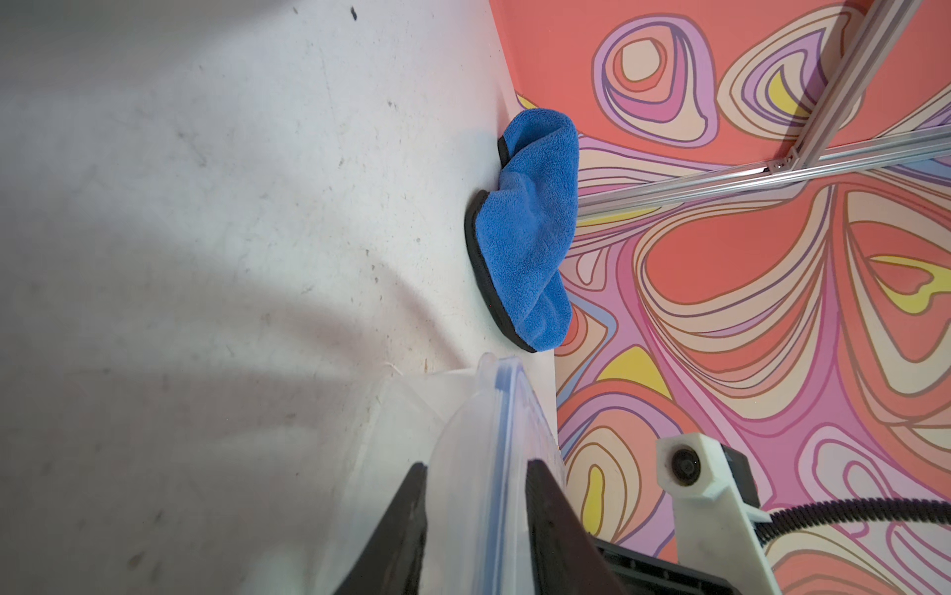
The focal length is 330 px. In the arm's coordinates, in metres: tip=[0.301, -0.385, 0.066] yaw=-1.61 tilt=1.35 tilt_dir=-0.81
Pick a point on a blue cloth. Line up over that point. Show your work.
Blue cloth: pixel (526, 217)
Spot straight below the gripper: (477, 482)
Gap right in the picture ≈ 0.173 m
Gap up in the picture ≈ 0.175 m
Picture right, in the arm's axes = (cos(yaw), sin(yaw)) = (cos(-1.61), sin(-1.61)) = (-0.039, -0.999)
Picture up, in the arm's axes = (-sin(yaw), cos(yaw)) = (0.999, -0.039)
Move = gap right × picture right + gap up × picture up = 0.173 × (-0.039, -0.999) + 0.175 × (0.999, -0.039) = (0.168, -0.180) m
Target = tip + move = (0.301, -0.385) + (0.168, -0.180) = (0.469, -0.565) m
Distance to move = √(0.168² + (-0.180)²) = 0.246 m
Lined up before moving (within 0.02 m)? 0.246 ≥ 0.02, so no
